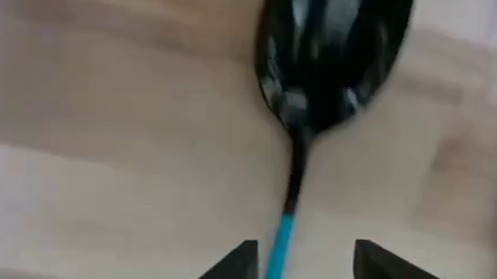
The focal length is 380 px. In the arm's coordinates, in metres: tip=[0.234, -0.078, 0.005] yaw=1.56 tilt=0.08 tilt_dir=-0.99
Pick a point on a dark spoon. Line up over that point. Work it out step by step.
Dark spoon: at (331, 30)
Where the gripper would land: (315, 240)
Error right in the picture ≈ 0.001 m
Error up in the picture ≈ 0.061 m
Picture right, in the arm's axes = (cos(yaw), sin(yaw)) = (cos(1.56), sin(1.56)) = (0.011, 1.000)
Picture up, in the arm's axes = (-sin(yaw), cos(yaw)) = (-1.000, 0.011)
Move = error right × picture right + error up × picture up = 0.001 × (0.011, 1.000) + 0.061 × (-1.000, 0.011) = (-0.061, 0.002) m
New position = tip + move = (0.234, -0.078) + (-0.061, 0.002) = (0.173, -0.076) m
Distance to move = √((-0.061)² + 0.002²) = 0.061 m
Lined up to begin with (within 0.02 m)? 0.061 ≥ 0.02, so no
